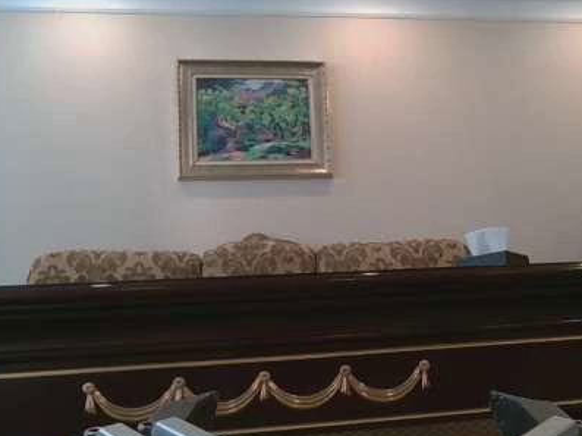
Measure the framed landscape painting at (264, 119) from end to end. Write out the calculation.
Real span ≈ 78.4 cm
Edge pixels: (179, 119), (327, 119)
Span in the image = 327 - 179 = 148 px
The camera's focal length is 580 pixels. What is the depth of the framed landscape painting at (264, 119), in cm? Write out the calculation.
Distance from the camera = focal length * real span / span in the image = 580 * 78.4 / 148 = 307.2 cm
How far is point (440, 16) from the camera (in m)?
3.330
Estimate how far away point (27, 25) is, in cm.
298.6
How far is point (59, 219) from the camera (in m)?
2.841
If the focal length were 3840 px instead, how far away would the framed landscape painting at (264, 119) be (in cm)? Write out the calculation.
Distance from the camera = focal length * real span / span in the image = 3840 * 78.4 / 148 = 2034.2 cm
